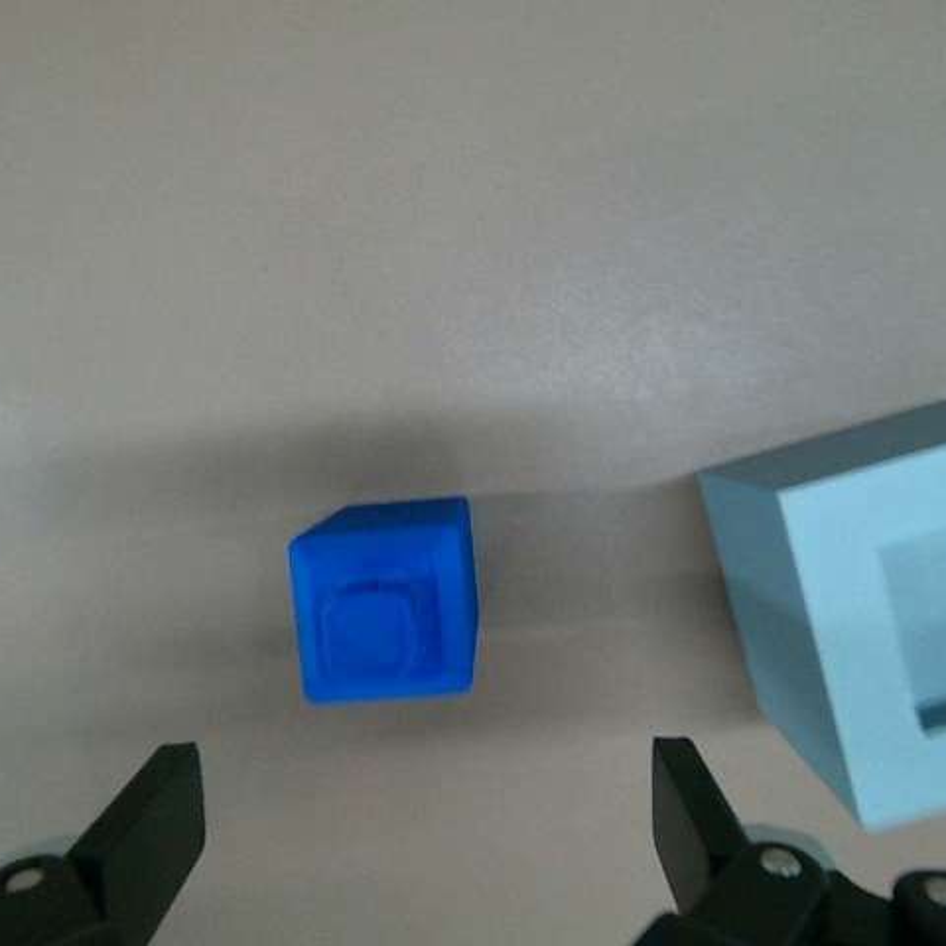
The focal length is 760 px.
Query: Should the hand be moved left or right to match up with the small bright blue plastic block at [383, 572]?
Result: Left
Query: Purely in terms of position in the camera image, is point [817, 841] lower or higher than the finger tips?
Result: Lower
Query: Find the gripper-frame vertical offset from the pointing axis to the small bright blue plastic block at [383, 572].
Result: Up by 23mm
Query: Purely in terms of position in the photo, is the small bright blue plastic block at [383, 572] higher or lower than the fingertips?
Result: Higher
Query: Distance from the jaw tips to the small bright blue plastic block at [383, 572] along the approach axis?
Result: 44mm
